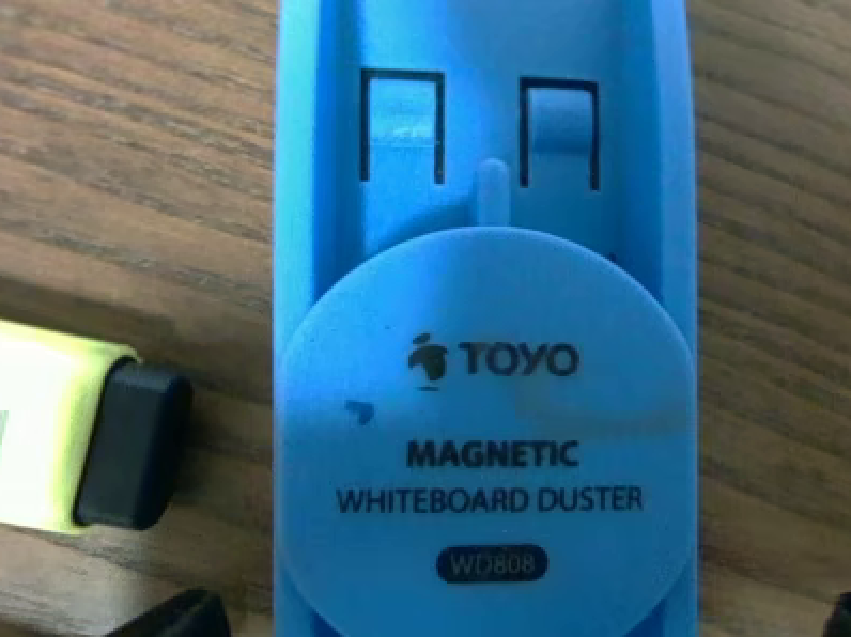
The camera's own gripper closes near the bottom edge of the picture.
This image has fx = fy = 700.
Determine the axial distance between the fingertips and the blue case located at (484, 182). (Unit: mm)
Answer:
18 mm.
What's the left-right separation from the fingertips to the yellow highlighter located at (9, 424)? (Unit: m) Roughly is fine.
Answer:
Left: 0.06 m.
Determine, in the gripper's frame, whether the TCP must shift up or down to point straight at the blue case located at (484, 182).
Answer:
Up.
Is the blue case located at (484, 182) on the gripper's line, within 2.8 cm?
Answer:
No.
